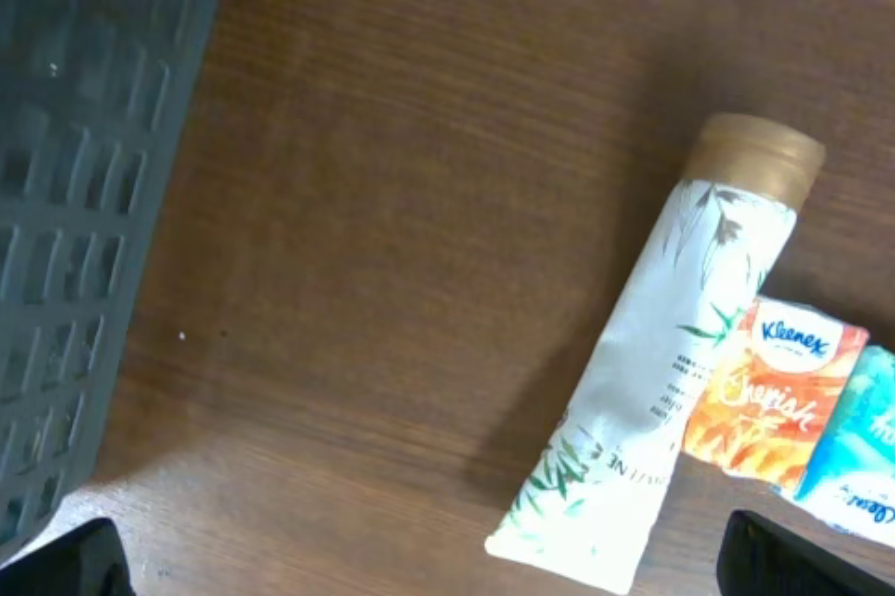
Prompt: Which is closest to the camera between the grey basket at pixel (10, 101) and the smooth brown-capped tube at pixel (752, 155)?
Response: grey basket

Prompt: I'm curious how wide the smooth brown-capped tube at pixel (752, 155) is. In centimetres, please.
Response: 2.8

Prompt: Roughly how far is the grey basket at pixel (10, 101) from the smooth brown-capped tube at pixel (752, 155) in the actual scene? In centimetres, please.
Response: 25.4

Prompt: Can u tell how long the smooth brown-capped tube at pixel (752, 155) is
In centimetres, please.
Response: 4.9

